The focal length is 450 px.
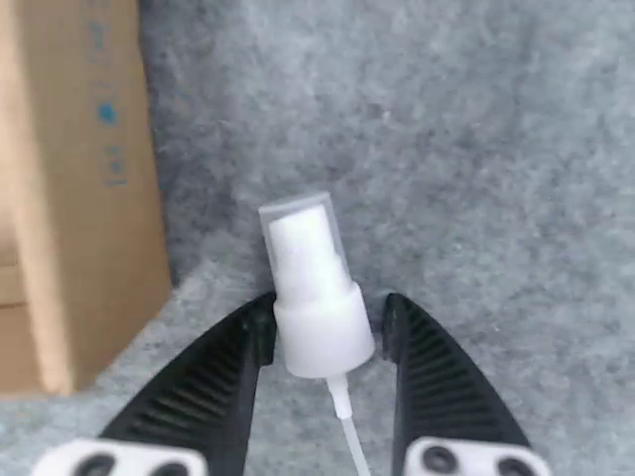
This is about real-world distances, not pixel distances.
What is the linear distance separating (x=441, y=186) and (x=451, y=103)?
0.84 inches

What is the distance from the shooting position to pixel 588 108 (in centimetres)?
11.7

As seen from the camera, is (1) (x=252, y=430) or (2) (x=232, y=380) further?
(1) (x=252, y=430)

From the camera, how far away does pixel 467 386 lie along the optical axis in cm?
9.4

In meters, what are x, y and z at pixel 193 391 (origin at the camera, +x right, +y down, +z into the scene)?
(-0.027, 0.031, 0.091)

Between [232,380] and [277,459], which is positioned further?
[277,459]

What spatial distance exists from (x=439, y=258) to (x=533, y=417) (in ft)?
0.189

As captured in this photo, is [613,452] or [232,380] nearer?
[232,380]

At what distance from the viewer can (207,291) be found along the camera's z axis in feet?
0.403

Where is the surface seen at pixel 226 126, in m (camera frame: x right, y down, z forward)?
(-0.026, -0.029, 0.115)

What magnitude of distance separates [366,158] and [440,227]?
0.028 meters

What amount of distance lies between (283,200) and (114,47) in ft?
0.167

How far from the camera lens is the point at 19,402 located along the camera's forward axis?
128mm

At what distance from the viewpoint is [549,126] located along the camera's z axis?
0.385ft

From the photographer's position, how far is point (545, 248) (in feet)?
0.405

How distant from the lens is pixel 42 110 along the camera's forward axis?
0.233 feet

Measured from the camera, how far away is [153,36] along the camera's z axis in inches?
4.36

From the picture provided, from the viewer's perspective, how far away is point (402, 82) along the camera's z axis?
11.4 centimetres

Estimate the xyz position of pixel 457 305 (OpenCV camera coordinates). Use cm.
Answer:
(3.7, 1.9, 12.6)

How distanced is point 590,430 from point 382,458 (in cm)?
6.3
